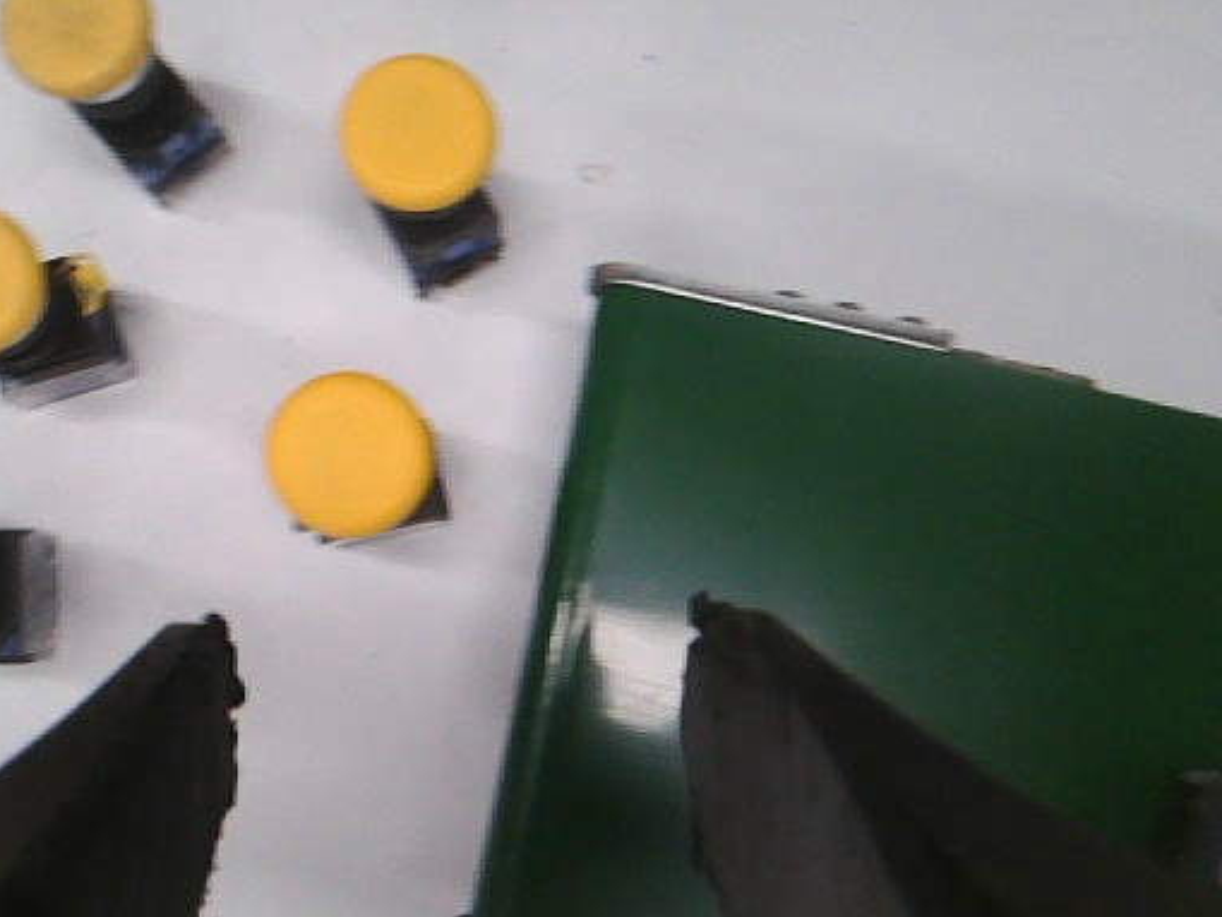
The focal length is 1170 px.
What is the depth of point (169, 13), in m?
0.36
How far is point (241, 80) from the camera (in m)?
0.36
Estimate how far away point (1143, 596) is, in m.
0.26
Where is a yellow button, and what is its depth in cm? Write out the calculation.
Position in the image: (418, 116)
Edge pixels: (418, 56), (418, 210)
Apparent size = 210 - 56 = 154 px
Real size ≈ 3.7 cm
Depth = focal length * real size / apparent size = 1170 * 3.7 / 154 = 28.1 cm
